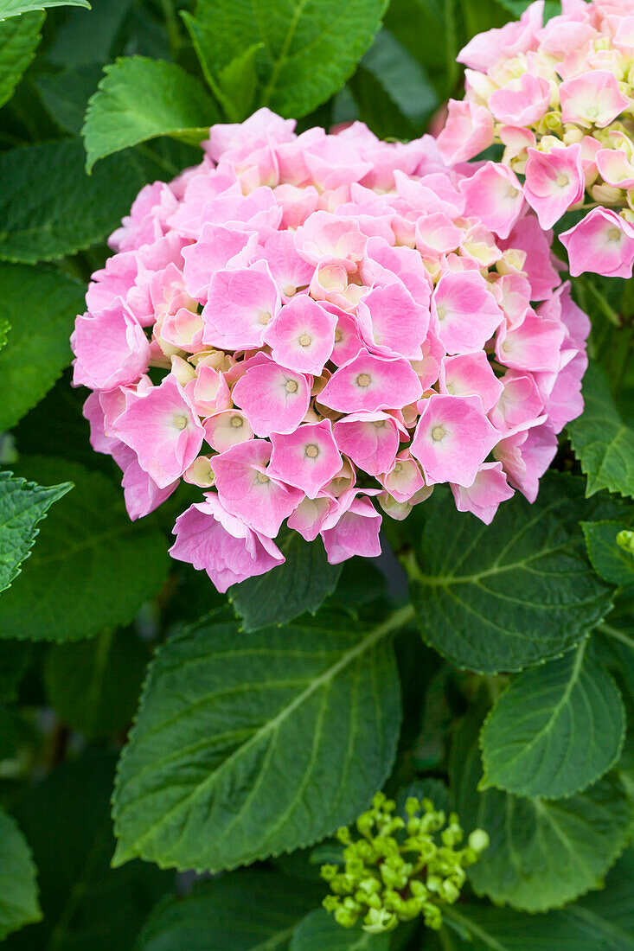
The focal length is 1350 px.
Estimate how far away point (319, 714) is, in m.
0.452
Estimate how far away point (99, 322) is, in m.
0.379
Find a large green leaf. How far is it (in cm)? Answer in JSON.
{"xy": [256, 740], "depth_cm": 44.3}
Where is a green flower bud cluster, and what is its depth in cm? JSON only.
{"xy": [399, 866], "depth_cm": 41.8}
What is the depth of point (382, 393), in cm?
35.3
